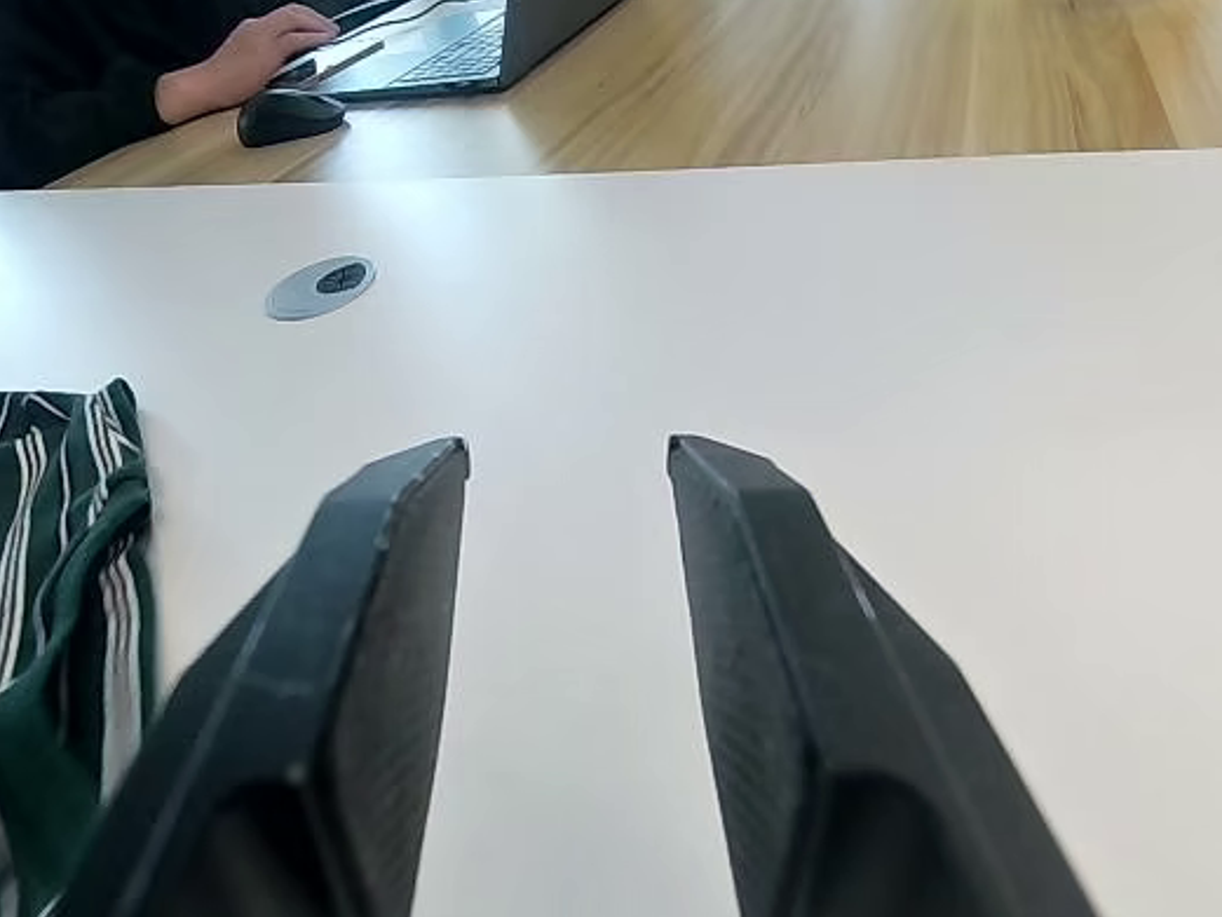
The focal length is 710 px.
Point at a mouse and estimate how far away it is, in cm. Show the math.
Pixel: (282, 116)
Edge pixels: (238, 123), (339, 103)
Span in the image = √((339 − 238)² + (123 − 103)²) = 103 px
Real span ≈ 9.5 cm
Distance from the camera = focal length × real span / span in the image = 710 × 9.5 / 103 = 65.5 cm
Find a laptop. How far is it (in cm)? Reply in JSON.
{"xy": [510, 24], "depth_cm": 55.2}
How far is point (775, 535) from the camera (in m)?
0.069
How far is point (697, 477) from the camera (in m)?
0.087
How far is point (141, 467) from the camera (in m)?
0.281
